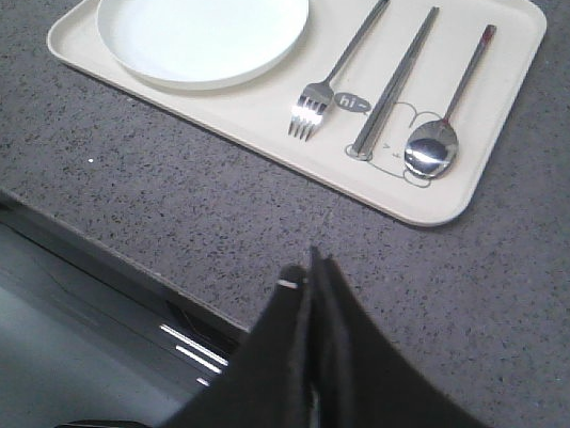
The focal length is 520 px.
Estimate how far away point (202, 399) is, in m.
0.068
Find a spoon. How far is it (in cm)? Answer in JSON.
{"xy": [430, 151], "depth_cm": 38.9}
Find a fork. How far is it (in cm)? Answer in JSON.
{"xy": [314, 99], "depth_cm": 40.9}
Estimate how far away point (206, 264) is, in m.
0.346
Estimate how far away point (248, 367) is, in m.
0.075
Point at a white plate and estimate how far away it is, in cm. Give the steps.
Pixel: (198, 17)
Opposite edges: (97, 17), (306, 17)
Span in pixels = 306 - 97 = 209 px
Actual span ≈ 18.3 cm
Depth = focal length · actual span / span in pixels = 520 · 18.3 / 209 = 45.5 cm
